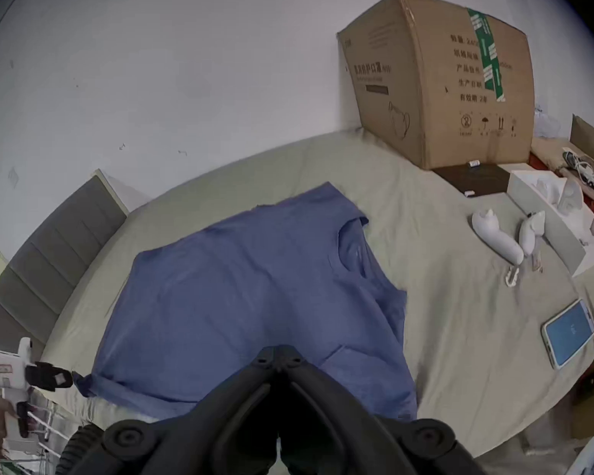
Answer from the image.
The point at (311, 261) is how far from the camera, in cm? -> 37.0 cm
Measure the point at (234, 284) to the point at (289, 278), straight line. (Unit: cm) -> 10.5 cm
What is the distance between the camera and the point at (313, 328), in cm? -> 27.4 cm
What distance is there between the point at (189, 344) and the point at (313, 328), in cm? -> 20.4 cm
